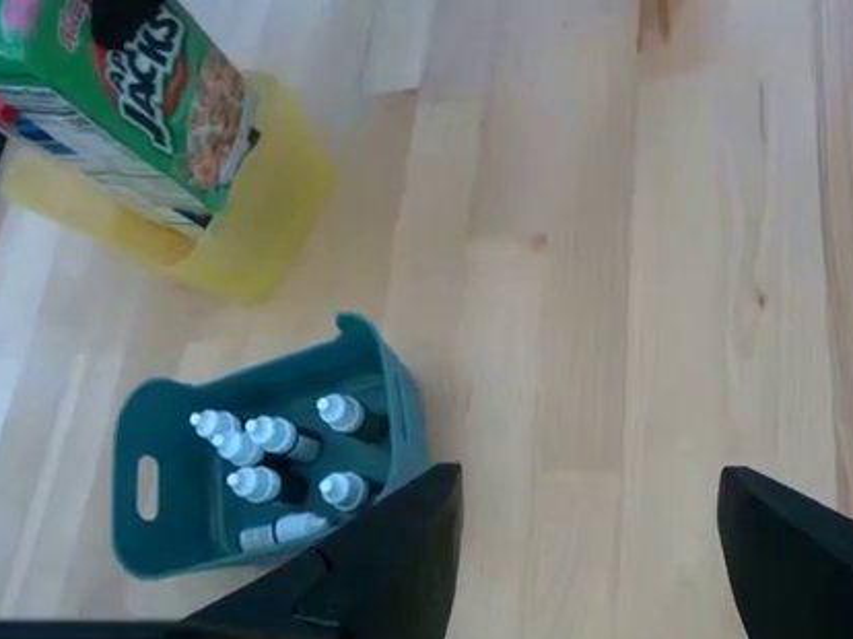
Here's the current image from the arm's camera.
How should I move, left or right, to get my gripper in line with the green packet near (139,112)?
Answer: Left
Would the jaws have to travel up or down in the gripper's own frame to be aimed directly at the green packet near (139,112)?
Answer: Up
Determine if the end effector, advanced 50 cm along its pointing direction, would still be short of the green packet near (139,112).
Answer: Nope
